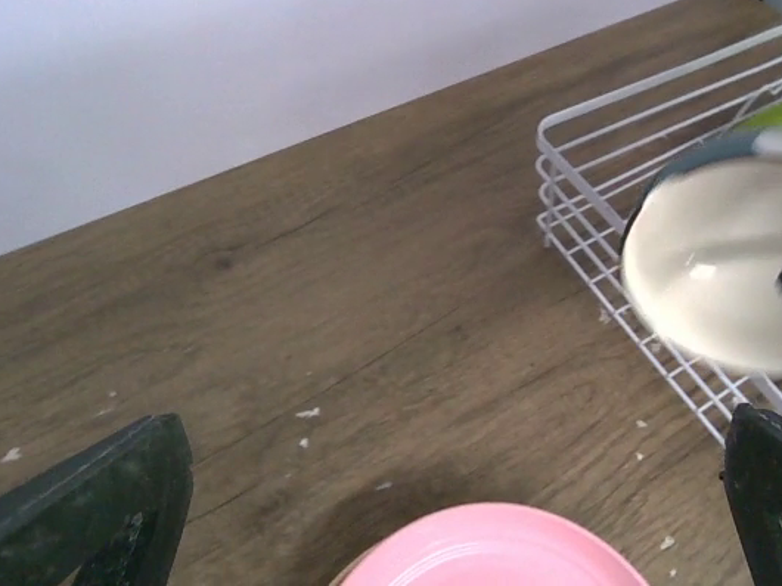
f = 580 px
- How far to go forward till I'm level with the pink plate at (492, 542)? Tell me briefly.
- Still 14.4 cm.
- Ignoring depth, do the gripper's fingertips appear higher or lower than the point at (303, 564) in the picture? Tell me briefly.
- In the picture, the gripper's fingertips appear higher than the point at (303, 564).
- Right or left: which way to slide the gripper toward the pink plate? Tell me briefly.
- Right for the pink plate.
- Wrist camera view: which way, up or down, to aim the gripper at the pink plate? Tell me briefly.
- Down, in its own frame.
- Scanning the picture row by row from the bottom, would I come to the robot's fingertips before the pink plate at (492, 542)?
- No.
